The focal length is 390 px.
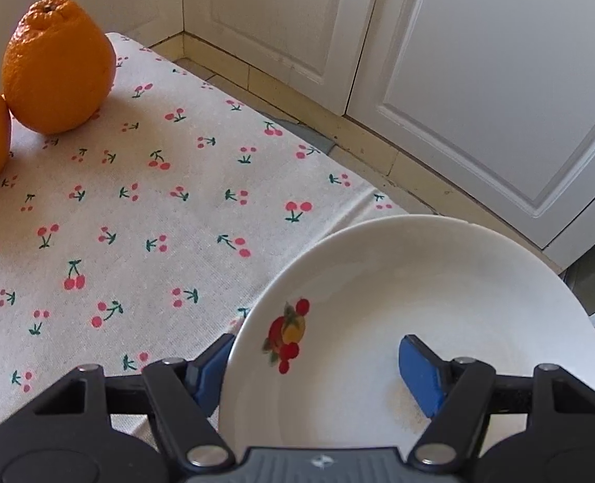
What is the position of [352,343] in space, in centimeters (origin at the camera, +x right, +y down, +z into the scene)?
(2.3, 4.2, 15.5)

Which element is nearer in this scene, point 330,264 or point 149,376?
point 149,376

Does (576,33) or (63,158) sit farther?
(576,33)

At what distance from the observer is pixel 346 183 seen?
0.226m

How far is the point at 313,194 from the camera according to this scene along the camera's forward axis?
0.218m

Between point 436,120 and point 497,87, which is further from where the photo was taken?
point 436,120

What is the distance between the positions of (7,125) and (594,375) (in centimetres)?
35.6

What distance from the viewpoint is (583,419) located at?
2.23 inches

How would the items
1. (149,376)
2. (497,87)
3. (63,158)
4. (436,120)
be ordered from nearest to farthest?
(149,376)
(63,158)
(497,87)
(436,120)

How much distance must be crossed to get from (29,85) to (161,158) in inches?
3.95

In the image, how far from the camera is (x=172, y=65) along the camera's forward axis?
0.273 metres

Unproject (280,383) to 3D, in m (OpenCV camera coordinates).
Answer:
(-0.007, 0.053, 0.138)

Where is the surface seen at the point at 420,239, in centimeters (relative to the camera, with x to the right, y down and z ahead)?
(5.4, -0.1, 16.3)

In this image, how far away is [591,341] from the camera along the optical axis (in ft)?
0.458

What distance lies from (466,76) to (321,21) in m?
0.345

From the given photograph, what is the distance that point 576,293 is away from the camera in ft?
2.446

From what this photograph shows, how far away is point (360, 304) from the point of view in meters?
0.161

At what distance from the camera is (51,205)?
0.195 metres

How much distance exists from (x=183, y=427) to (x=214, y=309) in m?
0.108

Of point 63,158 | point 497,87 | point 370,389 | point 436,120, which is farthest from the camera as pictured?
point 436,120

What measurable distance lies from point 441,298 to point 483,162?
70.3cm

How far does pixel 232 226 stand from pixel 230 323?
0.054m

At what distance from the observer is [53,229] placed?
187 mm
